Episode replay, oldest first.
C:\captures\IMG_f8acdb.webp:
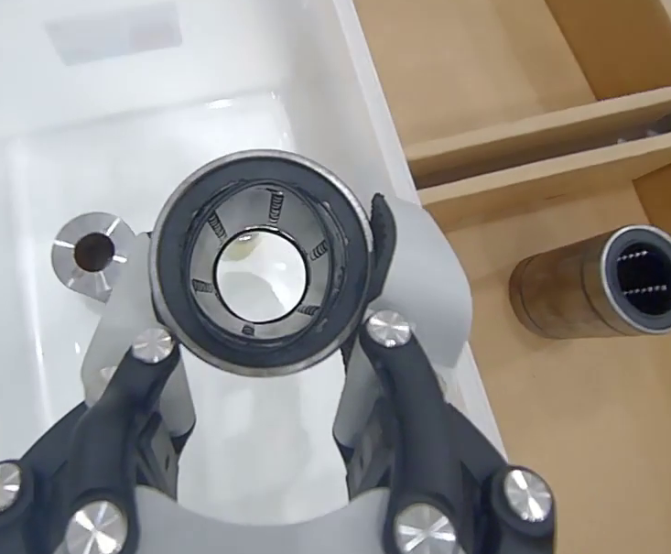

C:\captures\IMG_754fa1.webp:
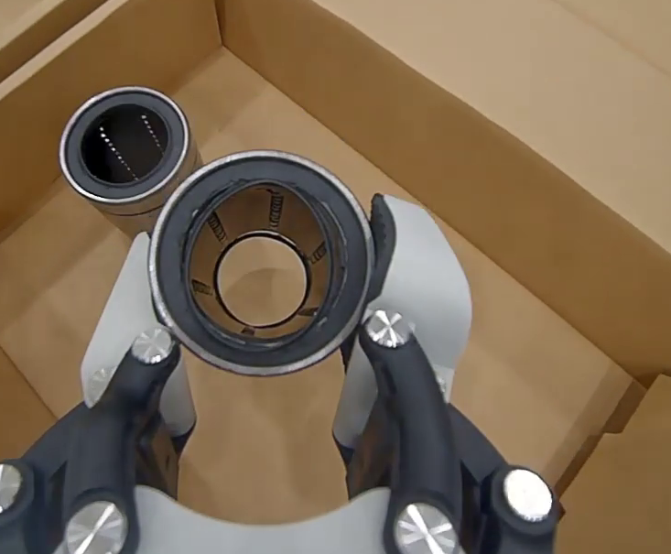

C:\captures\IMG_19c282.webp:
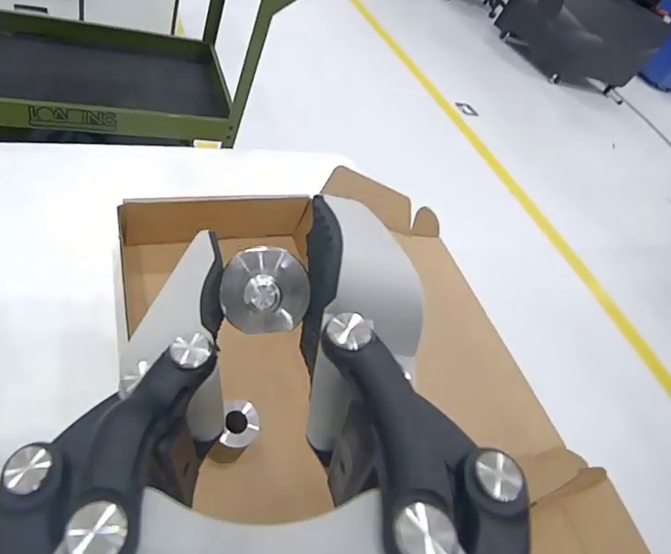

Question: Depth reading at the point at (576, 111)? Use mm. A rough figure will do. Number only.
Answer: 3140

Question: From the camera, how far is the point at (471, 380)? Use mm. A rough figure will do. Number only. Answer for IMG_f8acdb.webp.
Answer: 158

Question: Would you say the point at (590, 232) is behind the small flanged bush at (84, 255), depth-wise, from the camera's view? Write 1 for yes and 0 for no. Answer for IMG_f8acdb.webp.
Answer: 1

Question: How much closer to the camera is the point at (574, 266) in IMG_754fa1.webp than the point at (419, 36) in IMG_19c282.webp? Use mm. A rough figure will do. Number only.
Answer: 2695

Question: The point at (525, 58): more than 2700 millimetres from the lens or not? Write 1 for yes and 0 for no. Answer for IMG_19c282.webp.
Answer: 1

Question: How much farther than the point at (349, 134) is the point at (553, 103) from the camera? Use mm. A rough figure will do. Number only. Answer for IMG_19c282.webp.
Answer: 1236

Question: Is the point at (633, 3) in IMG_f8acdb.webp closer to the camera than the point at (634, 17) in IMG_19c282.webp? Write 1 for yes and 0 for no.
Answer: 1

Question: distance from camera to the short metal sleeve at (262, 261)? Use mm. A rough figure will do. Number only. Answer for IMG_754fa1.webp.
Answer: 224

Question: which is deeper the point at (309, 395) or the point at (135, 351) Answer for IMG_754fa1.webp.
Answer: point at (309, 395)

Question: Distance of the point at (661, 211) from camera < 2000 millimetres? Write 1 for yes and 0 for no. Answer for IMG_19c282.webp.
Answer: 0

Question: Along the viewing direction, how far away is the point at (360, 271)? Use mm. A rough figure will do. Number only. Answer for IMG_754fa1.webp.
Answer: 106

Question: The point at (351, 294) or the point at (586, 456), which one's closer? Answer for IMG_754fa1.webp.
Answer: point at (351, 294)

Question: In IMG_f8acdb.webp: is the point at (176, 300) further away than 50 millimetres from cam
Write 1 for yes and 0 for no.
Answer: 1

